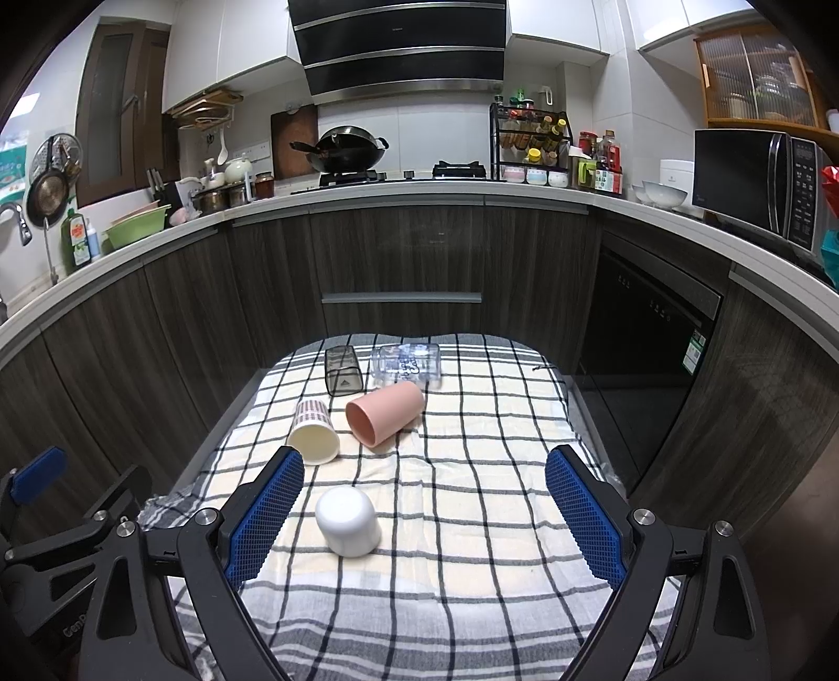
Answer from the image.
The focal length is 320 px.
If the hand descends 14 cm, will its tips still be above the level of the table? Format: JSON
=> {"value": true}
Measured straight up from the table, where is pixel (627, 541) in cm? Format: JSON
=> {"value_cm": 27.9}
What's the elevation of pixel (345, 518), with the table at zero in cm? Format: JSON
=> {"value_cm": 6.6}
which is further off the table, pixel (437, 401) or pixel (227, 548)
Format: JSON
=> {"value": "pixel (227, 548)"}
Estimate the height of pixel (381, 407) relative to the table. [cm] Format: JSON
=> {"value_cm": 6.2}
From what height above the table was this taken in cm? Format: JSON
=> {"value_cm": 35.1}
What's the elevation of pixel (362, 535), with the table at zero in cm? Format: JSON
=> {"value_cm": 4.2}
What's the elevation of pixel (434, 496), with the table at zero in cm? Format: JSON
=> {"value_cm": 0.0}
